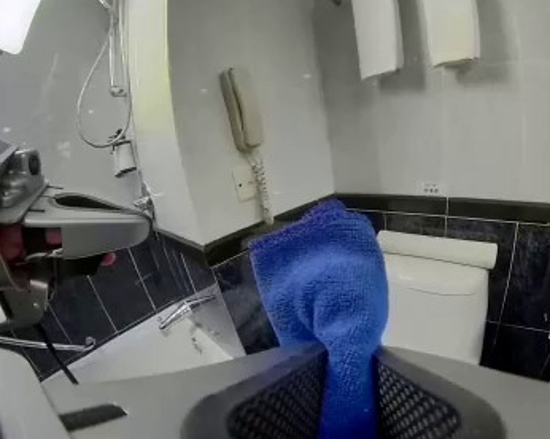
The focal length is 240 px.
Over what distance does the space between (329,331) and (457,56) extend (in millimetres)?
690

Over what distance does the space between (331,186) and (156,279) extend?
1013mm

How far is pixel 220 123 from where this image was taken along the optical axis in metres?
0.628

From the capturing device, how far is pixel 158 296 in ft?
4.179

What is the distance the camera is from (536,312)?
454mm

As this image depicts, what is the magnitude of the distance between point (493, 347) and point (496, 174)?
68.8 cm

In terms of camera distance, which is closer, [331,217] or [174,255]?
[331,217]

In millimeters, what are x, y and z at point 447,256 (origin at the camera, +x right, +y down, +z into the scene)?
(533, 122, 615)

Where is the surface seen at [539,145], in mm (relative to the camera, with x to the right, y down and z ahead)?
(680, -212, 368)

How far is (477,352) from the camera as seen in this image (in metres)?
0.520

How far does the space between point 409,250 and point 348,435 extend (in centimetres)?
76.0

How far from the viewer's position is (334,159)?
0.920m

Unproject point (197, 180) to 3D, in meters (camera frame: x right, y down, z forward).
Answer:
(-0.192, -0.094, 0.608)

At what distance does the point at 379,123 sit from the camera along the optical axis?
0.730 m

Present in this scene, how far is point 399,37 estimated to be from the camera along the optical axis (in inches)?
21.21

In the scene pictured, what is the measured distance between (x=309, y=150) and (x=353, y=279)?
81.1 centimetres

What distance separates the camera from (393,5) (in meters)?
0.497

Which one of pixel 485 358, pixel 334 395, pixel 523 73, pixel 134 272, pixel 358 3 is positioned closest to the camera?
pixel 334 395

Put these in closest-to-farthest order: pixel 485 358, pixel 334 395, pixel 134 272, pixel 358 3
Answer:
pixel 334 395 → pixel 358 3 → pixel 485 358 → pixel 134 272

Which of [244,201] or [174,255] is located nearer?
[244,201]

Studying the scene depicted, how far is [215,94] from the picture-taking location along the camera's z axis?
60.7 cm

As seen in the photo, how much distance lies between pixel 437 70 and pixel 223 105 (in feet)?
2.047

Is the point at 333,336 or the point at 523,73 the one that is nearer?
the point at 333,336
